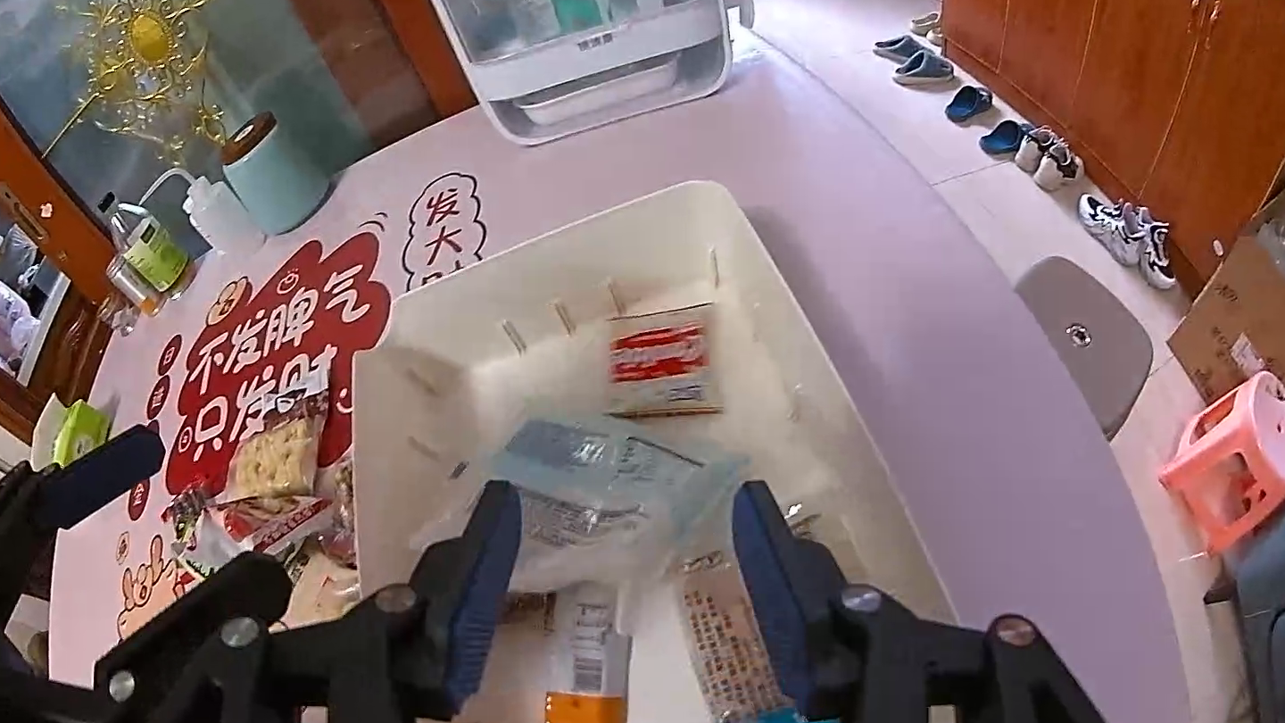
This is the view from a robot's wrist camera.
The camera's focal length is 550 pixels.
> To push the mint canister toward the red-and-white packet at (x=659, y=368), should I put my hand on the left or right side of the mint canister, as seen from the camera?
left
> If the photo is rotated 90 degrees clockwise, which ends up farther right: the red-and-white packet at (x=659, y=368) or the mint canister?
the mint canister
> If a wiper moved leftward across the whole photo, which would it pass later, the mint canister or the orange-ended packet at (x=585, y=700)?
the mint canister
> If y increases upward from the bottom of the image, is the y of the red-and-white packet at (x=659, y=368) minus the y of the mint canister positive or negative?
negative
